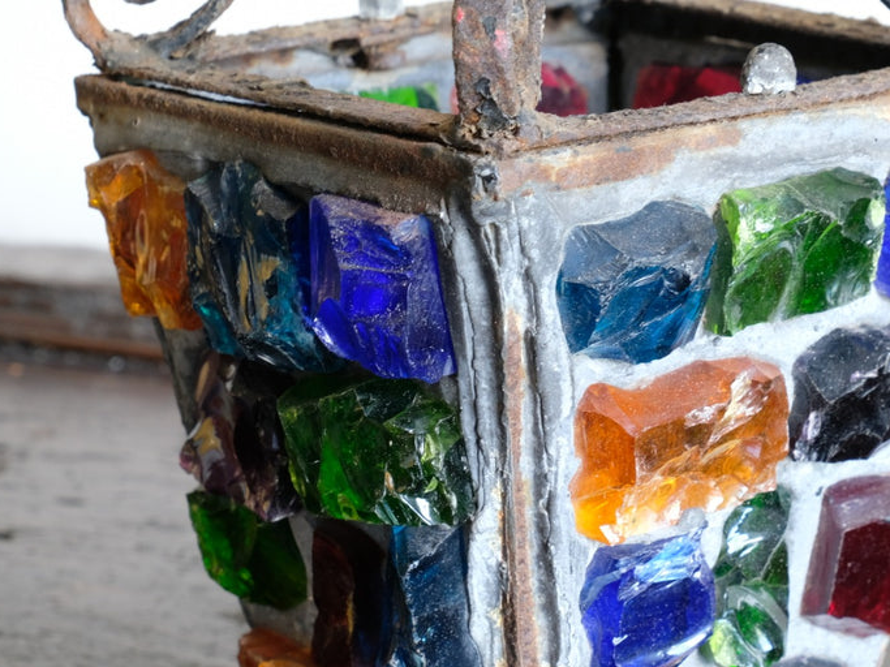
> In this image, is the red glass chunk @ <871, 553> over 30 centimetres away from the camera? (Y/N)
Y.
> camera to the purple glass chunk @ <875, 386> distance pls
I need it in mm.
581 millimetres.
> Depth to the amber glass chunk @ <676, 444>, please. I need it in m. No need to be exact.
0.56 metres.
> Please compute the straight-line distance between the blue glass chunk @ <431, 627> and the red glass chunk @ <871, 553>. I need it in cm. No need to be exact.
9 centimetres.
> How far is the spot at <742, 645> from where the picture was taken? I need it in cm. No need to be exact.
59 centimetres.
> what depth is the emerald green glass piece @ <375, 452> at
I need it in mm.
544 millimetres.
